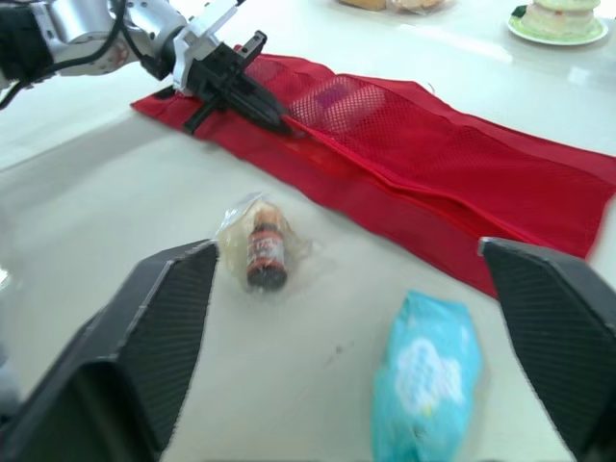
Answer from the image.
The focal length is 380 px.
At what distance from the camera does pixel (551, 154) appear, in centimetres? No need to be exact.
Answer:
Maybe 33cm.
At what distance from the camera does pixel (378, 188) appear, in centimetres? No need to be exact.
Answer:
Maybe 32cm.
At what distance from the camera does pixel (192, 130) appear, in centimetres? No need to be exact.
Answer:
Maybe 38cm.
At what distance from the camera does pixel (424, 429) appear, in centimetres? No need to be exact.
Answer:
Maybe 17cm.
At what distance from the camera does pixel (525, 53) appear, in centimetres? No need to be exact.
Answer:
Maybe 48cm.
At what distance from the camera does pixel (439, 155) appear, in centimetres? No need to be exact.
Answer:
Maybe 34cm.
